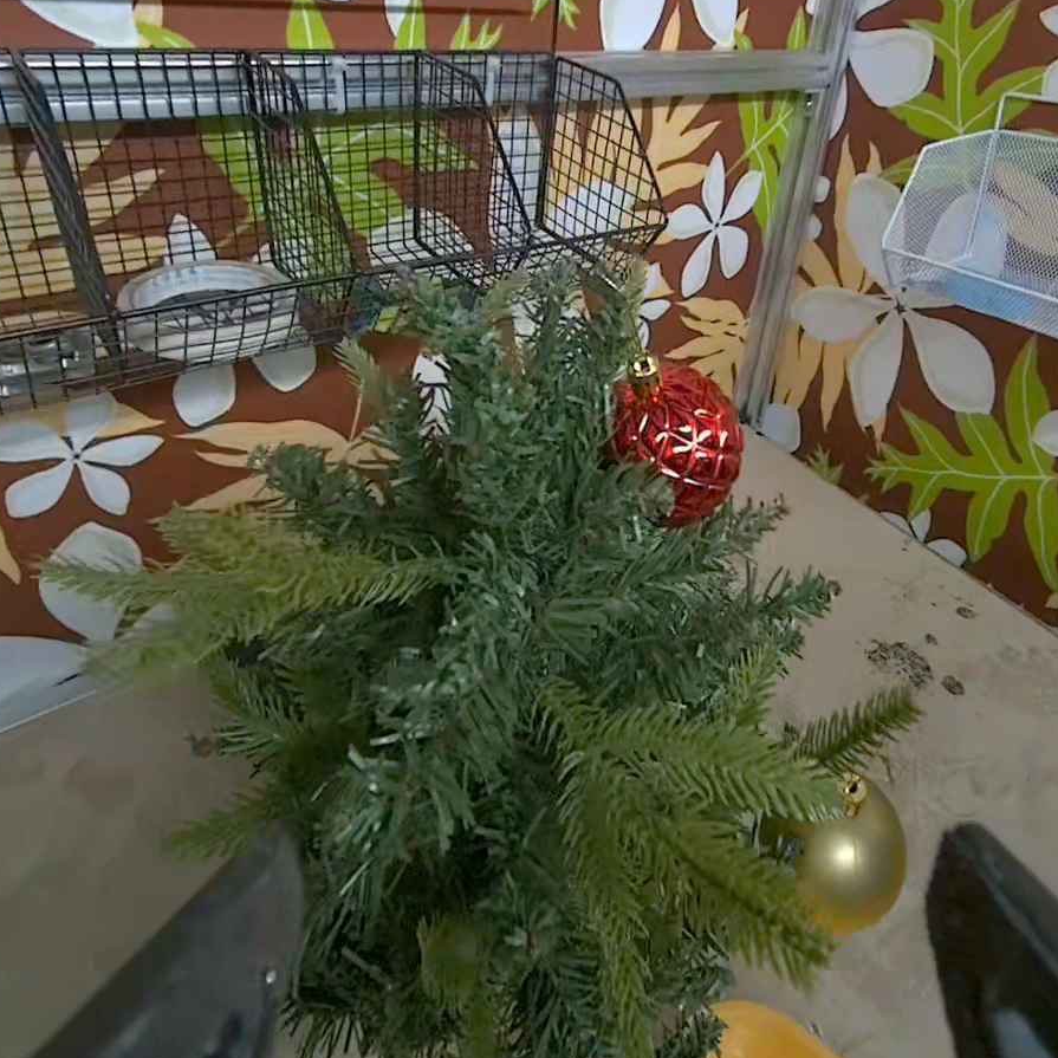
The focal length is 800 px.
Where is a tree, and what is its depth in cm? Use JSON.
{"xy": [526, 709], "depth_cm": 27.1}
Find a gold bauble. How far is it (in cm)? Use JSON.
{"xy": [857, 848], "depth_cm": 30.0}
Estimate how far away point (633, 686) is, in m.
0.272
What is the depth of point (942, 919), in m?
0.093
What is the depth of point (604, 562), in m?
0.263
